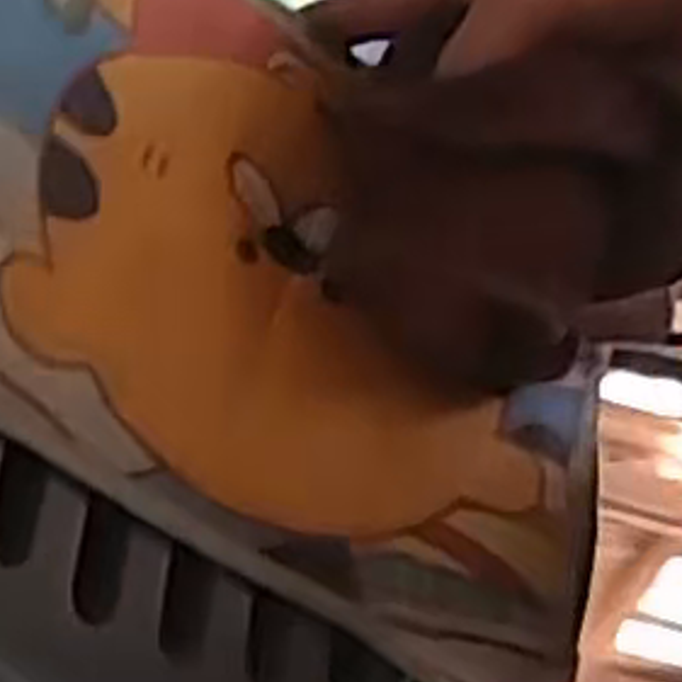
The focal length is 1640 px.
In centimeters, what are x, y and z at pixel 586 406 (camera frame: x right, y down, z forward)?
(7.3, 2.0, 49.2)

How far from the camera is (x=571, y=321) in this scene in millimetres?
439

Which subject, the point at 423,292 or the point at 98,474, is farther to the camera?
the point at 423,292

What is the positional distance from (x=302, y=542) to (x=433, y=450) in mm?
61

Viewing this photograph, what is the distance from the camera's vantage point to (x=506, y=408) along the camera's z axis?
1.568ft

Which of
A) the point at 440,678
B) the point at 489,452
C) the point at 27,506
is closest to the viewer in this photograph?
the point at 27,506

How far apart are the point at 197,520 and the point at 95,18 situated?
13.5 centimetres

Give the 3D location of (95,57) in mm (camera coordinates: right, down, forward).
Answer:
(-64, -74, 430)

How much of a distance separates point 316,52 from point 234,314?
98 mm

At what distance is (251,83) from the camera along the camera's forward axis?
0.47m

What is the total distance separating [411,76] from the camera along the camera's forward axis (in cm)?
44.9

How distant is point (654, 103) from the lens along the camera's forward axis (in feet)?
1.43

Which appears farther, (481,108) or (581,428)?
(581,428)

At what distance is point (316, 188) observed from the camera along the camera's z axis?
18.52 inches

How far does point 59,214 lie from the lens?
0.40 meters

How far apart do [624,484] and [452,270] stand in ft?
2.00

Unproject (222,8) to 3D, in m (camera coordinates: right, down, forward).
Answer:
(-0.034, -0.094, 0.471)

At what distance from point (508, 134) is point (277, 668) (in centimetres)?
14.9

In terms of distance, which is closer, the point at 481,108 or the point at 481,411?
the point at 481,108

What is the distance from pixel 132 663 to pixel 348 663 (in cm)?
6.0

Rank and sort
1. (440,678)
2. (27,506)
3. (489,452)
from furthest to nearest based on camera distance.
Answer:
(489,452) > (440,678) > (27,506)

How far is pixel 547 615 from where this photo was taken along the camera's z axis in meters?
0.45

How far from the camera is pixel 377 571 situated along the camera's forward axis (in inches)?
16.85
